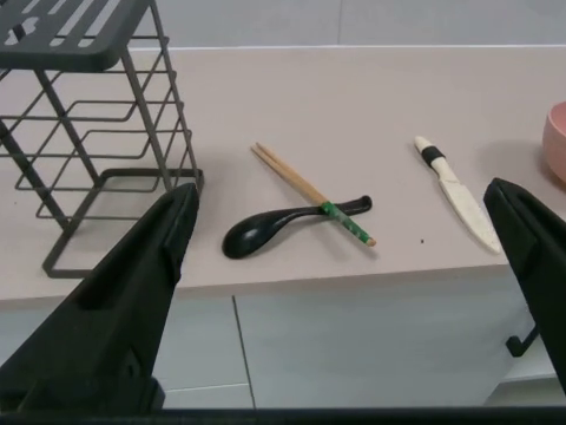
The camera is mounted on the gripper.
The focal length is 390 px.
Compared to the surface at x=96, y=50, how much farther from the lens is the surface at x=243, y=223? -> Roughly 138 mm.
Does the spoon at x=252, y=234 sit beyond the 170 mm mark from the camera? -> Yes.
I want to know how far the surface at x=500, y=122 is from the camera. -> Roughly 560 mm.
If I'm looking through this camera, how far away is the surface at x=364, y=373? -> Roughly 515 mm.
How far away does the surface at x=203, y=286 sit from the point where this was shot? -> Roughly 348 mm.
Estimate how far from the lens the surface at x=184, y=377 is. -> Roughly 487 mm.
